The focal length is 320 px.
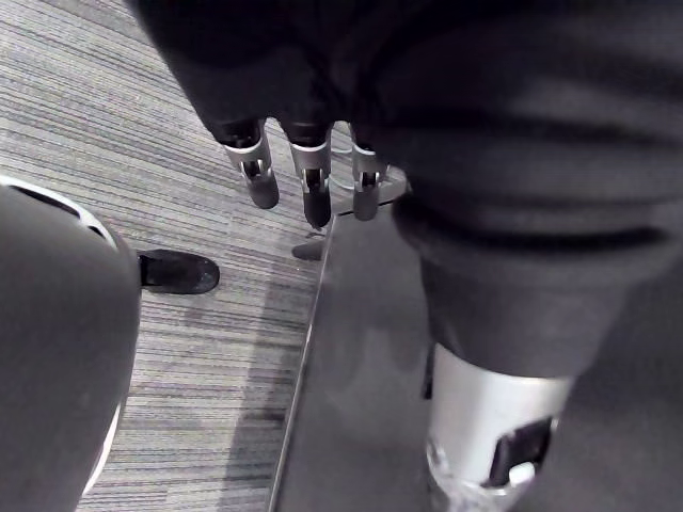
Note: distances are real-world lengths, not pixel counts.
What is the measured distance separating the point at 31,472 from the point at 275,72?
18.0 centimetres

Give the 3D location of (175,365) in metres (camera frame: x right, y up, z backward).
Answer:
(-0.283, -0.155, -0.524)

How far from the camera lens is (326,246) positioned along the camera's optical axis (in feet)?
1.305

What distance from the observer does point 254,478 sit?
595 mm

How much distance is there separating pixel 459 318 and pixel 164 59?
0.085 m

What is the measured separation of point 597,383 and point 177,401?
57.4 centimetres

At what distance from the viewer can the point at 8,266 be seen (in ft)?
0.421

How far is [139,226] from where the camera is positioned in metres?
0.503

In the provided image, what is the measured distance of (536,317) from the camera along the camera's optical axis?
0.191ft

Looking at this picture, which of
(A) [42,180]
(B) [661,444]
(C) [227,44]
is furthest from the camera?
(A) [42,180]

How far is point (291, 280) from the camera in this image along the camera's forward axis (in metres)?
0.610

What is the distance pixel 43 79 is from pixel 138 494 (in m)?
0.634

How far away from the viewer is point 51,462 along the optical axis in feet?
0.467

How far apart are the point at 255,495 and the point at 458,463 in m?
0.665

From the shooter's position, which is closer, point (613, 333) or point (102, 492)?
point (613, 333)

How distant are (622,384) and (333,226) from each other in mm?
309

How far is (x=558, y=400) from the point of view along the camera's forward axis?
0.224 ft

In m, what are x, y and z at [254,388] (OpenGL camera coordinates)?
(-0.174, -0.215, -0.584)

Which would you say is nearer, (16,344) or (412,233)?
(412,233)

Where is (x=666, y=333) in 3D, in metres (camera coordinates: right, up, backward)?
(0.117, -0.024, -0.120)

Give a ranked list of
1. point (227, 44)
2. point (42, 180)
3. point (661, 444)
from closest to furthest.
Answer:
point (227, 44) → point (661, 444) → point (42, 180)

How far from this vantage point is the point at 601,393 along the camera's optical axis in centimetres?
13.1
